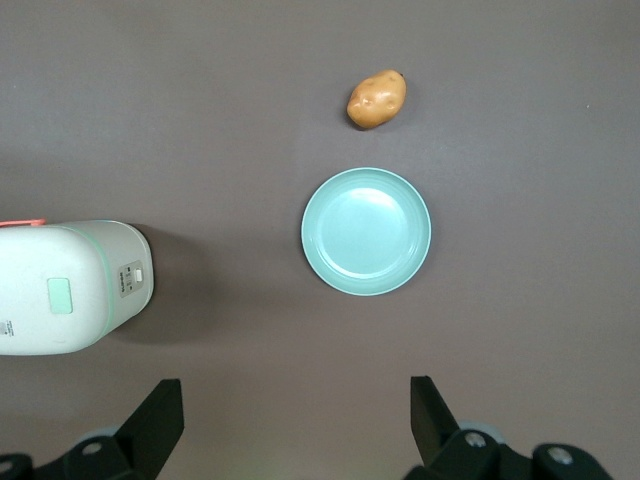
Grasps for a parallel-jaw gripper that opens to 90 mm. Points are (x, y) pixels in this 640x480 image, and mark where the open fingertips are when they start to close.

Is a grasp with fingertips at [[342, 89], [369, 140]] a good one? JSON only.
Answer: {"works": false, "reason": "slips"}

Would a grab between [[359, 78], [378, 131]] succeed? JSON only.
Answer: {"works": true}

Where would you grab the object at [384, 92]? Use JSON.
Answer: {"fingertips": [[365, 74], [387, 129]]}

